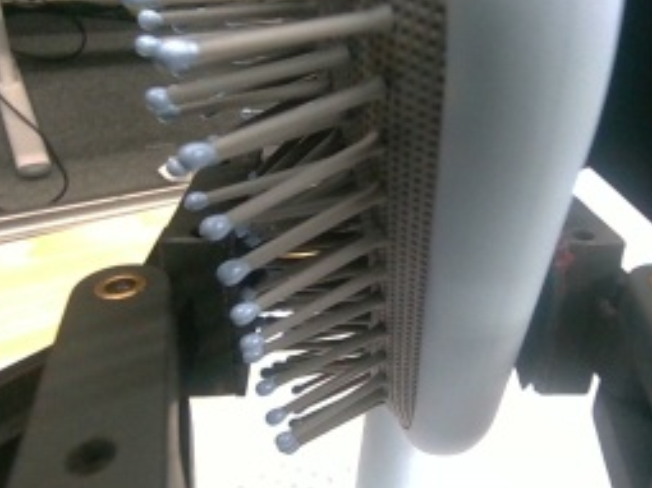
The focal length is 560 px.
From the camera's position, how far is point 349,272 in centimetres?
8.3

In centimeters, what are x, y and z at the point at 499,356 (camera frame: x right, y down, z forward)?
(2.5, 1.6, 8.0)

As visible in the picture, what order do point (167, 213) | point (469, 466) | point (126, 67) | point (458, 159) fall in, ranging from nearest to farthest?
point (458, 159), point (469, 466), point (167, 213), point (126, 67)

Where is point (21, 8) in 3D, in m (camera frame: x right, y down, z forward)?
(-0.907, -0.703, 1.645)

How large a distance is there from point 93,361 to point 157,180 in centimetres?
131.5

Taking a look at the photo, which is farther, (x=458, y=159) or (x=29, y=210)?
(x=29, y=210)

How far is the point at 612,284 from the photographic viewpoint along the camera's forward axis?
0.085m

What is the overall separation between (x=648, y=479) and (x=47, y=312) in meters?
0.338

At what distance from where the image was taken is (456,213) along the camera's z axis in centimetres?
6.5

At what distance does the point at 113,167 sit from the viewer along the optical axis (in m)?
1.315

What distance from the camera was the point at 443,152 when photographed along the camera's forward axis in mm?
61

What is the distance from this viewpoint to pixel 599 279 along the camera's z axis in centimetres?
8.5

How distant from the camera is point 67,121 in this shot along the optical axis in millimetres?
1384

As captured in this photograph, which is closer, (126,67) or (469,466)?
(469,466)

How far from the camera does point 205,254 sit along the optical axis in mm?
81

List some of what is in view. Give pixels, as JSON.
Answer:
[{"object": "bristles", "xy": [287, 210]}]

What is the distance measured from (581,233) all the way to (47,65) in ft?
5.624

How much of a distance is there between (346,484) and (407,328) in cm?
23.1
